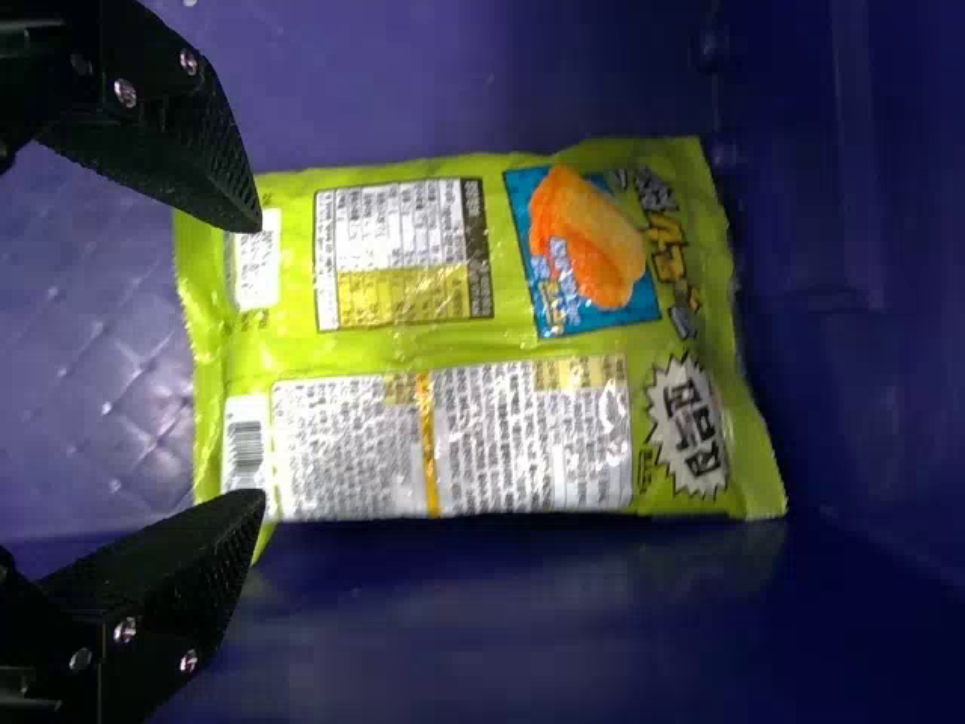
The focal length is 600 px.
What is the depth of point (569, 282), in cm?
22.1
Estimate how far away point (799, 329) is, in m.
0.227
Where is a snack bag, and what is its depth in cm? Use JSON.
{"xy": [499, 340], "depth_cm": 21.8}
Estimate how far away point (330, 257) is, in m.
0.224
